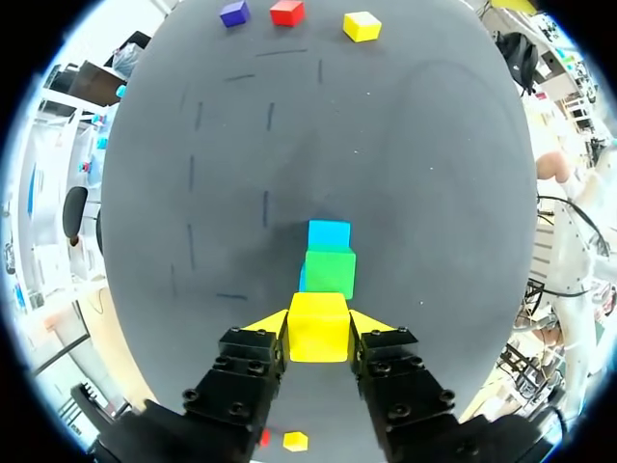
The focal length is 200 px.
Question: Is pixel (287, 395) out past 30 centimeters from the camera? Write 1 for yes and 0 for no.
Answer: 0

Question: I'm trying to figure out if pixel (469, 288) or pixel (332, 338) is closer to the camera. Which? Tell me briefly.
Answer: Should be pixel (332, 338).

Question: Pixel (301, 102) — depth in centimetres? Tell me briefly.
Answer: 16.2 centimeters.

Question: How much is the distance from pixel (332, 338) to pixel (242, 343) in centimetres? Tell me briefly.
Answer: The distance is about 4.9 centimeters.

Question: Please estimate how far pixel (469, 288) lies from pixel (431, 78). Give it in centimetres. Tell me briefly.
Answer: About 25.0 centimeters apart.

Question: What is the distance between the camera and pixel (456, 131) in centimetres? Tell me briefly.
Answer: Around 16.2 centimeters.

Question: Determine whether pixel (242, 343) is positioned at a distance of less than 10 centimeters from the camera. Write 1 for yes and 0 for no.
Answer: 1

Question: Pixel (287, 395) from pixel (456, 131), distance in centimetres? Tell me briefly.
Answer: Best guess: 37.8 centimeters.

